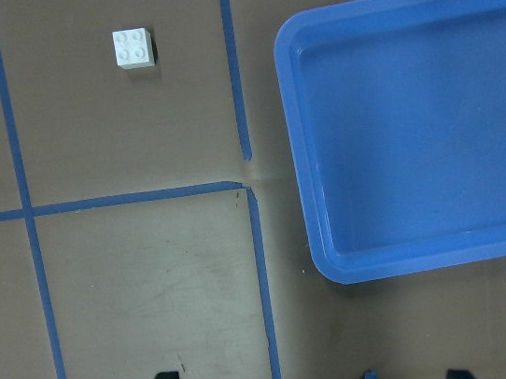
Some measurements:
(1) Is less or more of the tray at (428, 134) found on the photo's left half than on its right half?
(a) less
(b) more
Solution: a
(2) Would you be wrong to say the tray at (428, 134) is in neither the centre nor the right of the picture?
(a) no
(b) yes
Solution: b
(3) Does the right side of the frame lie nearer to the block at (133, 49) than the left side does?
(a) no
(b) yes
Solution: a
